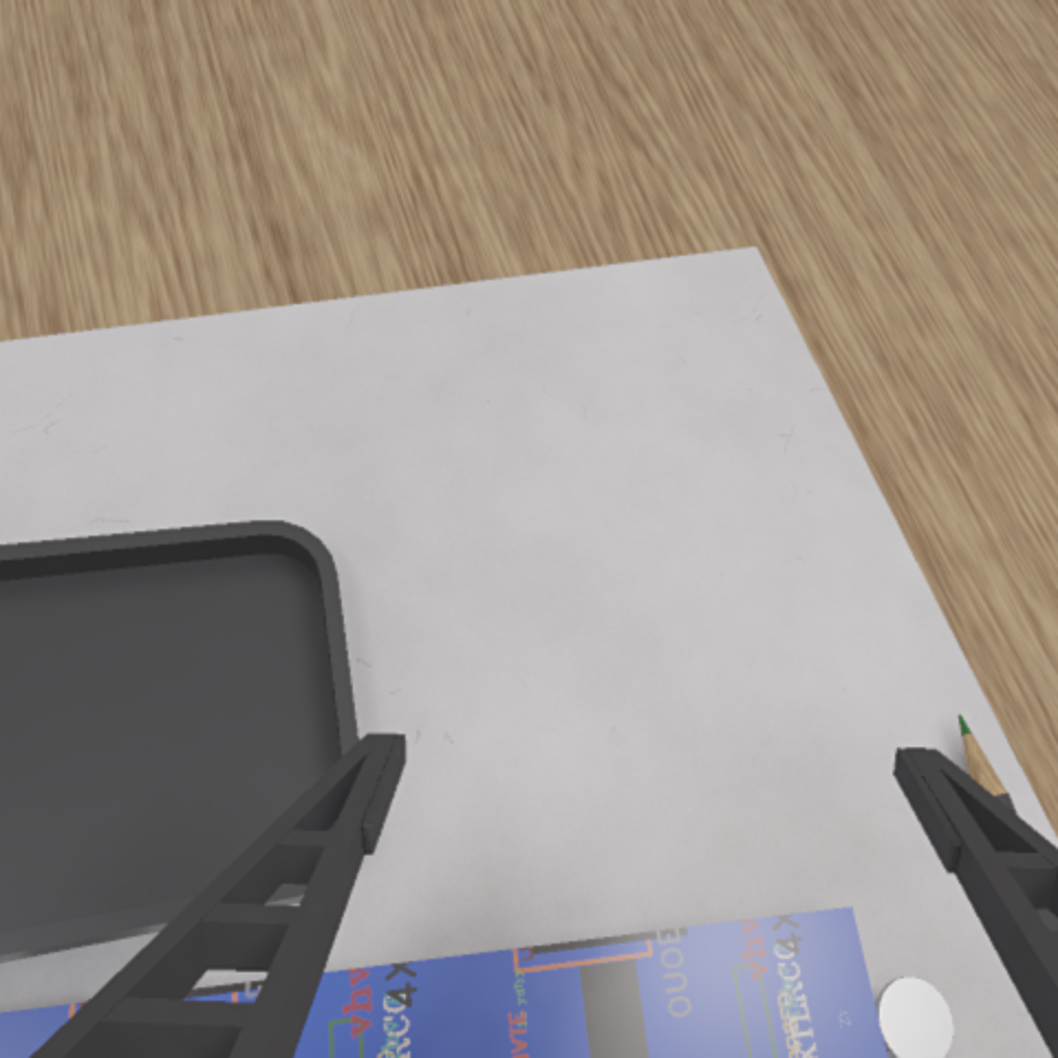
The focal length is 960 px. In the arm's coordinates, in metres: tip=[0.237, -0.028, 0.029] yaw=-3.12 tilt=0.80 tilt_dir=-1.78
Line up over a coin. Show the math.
Coin: at (913, 1019)
Going straight down, the gripper lands at: (540, 843)
Gap right in the image ≈ 0.093 m
Gap up in the image ≈ -0.036 m
Image right, in the arm's axes = (cos(yaw), sin(yaw)) = (cos(-3.12), sin(-3.12)) = (-1.000, -0.022)
Image up, in the arm's axes = (-sin(yaw), cos(yaw)) = (0.022, -1.000)
Move = gap right · image right + gap up · image up = 0.093 · (-1.000, -0.022) + (-0.036) · (0.022, -1.000) = (-0.094, 0.034) m
New position = tip + move = (0.237, -0.028) + (-0.094, 0.034) = (0.143, 0.006) m
Distance to move = √((-0.094)² + 0.034²) = 0.100 m
Lined up before moving (within 0.02 m)? 0.100 ≥ 0.02, so no
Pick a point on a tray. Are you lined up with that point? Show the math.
Tray: at (80, 735)
Going straight down, the gripper lands at: (540, 843)
Gap right in the image ≈ -0.109 m
Gap up in the image ≈ 0.016 m
Image right, in the arm's axes = (cos(yaw), sin(yaw)) = (cos(-3.12), sin(-3.12)) = (-1.000, -0.022)
Image up, in the arm's axes = (-sin(yaw), cos(yaw)) = (0.022, -1.000)
Move = gap right · image right + gap up · image up = -0.109 · (-1.000, -0.022) + 0.016 · (0.022, -1.000) = (0.109, -0.014) m
New position = tip + move = (0.237, -0.028) + (0.109, -0.014) = (0.346, -0.042) m
Distance to move = √(0.109² + (-0.014)²) = 0.110 m
Lined up (within 0.02 m)? 0.110 ≥ 0.02, so no
